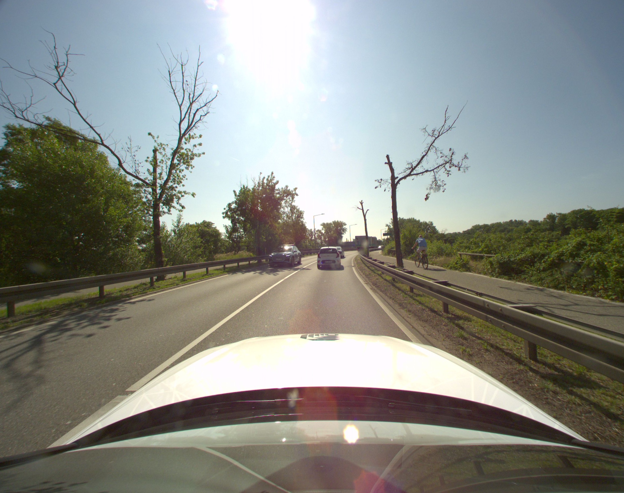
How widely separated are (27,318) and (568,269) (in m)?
12.6

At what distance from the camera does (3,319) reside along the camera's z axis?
15.9ft

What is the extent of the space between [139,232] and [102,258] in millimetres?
2928

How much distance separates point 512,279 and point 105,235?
18113mm

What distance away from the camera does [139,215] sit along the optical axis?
1476cm

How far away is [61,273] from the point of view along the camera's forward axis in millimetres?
11013

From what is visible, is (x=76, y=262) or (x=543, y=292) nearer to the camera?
(x=543, y=292)

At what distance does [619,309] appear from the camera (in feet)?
14.2

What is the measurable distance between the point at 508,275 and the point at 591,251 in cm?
224

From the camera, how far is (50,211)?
1222cm

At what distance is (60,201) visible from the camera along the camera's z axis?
34.3 ft

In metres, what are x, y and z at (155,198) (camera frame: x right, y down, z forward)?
(-7.13, -2.01, 10.33)

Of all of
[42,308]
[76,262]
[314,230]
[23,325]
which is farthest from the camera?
[314,230]

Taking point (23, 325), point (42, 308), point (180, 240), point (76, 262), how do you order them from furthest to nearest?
1. point (180, 240)
2. point (76, 262)
3. point (42, 308)
4. point (23, 325)

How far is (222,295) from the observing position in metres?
7.33

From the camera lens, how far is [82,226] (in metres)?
11.9

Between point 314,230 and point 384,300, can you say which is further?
point 314,230

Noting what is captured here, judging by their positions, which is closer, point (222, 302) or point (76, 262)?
point (222, 302)

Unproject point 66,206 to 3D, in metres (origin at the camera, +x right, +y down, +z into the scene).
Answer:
(-11.25, -1.73, 10.51)

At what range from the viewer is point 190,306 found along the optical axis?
20.0 ft

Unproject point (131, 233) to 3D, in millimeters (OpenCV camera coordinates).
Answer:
(-10850, -693, 13664)

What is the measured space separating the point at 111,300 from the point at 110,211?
6.78 m

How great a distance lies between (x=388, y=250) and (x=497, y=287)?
716 inches
